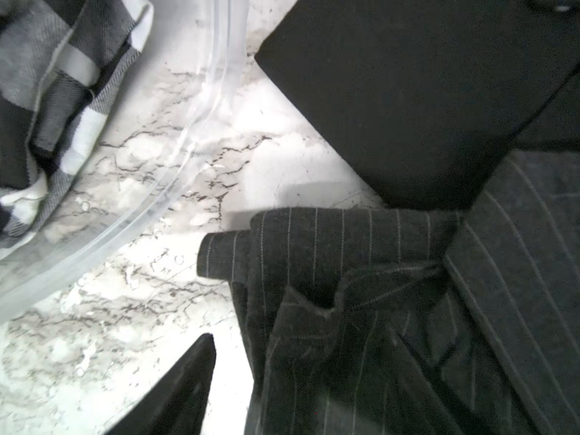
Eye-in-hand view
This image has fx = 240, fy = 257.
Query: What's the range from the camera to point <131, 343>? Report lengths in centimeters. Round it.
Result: 14
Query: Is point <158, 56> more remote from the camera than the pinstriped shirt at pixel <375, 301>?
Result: yep
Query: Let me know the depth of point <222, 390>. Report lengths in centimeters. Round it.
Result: 14
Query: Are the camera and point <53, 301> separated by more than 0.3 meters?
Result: nope
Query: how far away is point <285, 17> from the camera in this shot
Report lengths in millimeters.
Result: 134
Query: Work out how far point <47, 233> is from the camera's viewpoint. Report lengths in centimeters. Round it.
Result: 15
